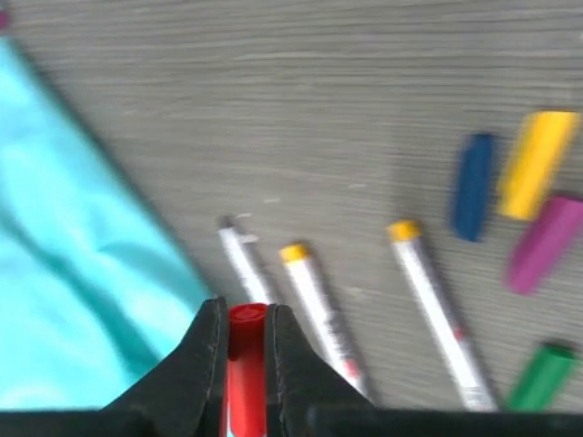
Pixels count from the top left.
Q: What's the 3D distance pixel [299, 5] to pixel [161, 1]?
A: 79 millimetres
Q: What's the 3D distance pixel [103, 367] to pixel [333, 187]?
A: 166 millimetres
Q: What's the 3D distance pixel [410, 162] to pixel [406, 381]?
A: 100 millimetres
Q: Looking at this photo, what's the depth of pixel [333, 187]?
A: 261 millimetres
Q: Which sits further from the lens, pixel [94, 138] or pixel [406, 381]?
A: pixel [94, 138]
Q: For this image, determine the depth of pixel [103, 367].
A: 309 millimetres
